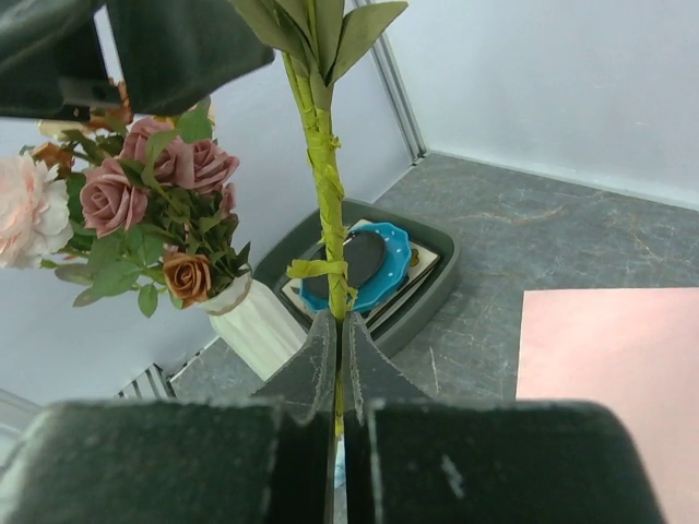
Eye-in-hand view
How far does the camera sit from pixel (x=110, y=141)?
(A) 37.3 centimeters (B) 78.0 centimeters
(A)
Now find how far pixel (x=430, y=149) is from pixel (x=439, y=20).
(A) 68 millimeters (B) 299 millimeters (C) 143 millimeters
(B)
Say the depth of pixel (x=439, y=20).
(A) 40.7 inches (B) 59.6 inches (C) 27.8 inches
(C)
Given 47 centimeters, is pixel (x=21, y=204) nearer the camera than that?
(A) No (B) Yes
(B)
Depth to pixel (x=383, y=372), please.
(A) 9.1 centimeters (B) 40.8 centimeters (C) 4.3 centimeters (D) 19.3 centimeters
(A)
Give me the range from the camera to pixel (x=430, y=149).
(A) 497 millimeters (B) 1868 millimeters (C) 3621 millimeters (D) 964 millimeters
(D)
